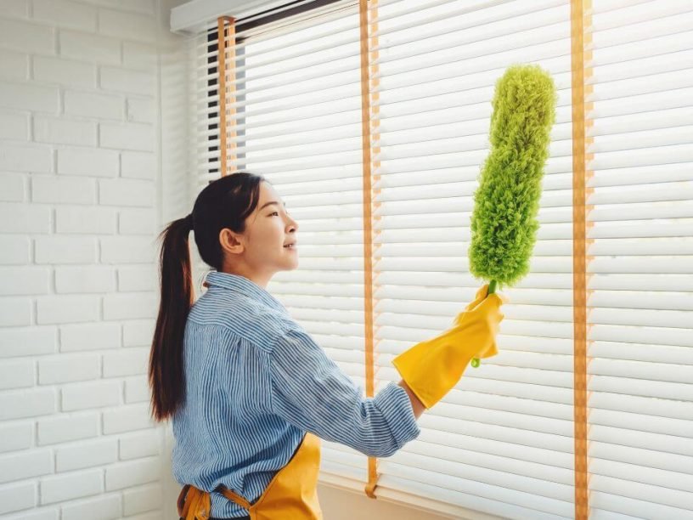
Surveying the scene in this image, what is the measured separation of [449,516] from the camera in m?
1.89

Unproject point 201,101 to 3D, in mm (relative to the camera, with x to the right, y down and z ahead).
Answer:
(-547, -599, 2803)

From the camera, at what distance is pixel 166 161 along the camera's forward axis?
281 cm

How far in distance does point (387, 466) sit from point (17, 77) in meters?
1.70

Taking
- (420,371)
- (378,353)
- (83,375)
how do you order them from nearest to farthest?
(420,371) < (378,353) < (83,375)

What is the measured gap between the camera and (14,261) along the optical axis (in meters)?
2.40

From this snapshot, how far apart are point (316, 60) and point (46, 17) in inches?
37.0

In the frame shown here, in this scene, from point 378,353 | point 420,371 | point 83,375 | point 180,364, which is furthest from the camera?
point 83,375

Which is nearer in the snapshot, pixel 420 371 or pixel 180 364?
pixel 420 371

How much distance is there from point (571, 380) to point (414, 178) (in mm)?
678

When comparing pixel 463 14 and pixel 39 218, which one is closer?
pixel 463 14

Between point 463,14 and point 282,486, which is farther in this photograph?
point 463,14

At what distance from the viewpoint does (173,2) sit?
2822mm

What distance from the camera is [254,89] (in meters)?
2.52

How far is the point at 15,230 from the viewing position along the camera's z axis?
2.40m

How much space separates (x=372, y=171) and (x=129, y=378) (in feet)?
4.02

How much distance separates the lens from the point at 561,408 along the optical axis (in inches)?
66.5

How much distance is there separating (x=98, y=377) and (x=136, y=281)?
0.36m

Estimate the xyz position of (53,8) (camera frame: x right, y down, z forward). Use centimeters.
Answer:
(-99, -84, 251)

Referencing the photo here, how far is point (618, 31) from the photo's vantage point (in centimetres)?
165

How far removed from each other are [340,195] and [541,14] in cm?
80

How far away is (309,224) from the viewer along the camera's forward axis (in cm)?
235

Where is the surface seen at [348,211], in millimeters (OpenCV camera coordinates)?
(7, -148, 2227)
